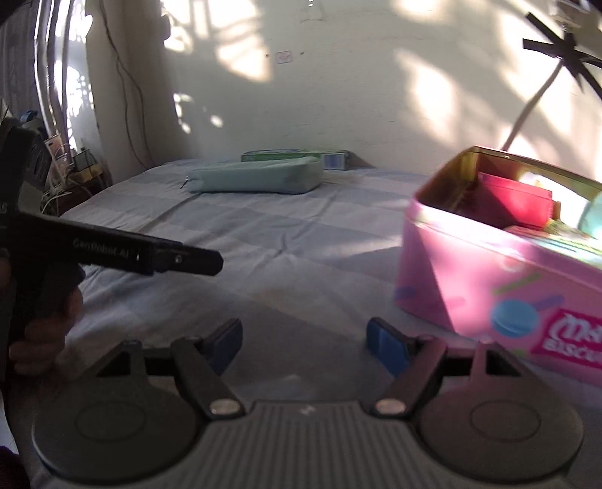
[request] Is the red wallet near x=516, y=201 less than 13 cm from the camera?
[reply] no
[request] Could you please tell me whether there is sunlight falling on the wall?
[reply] Yes, there is.
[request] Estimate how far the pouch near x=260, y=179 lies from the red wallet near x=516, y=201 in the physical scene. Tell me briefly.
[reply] roughly 31.4 cm
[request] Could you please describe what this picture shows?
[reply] A black gripper is in front of a table covered with a pale cloth, with a pink box on the right, a pale green pouch towards the back, and a hand holding a black device on the left.
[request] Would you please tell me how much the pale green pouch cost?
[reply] I'm sorry, but I can't tell its price from the photo.
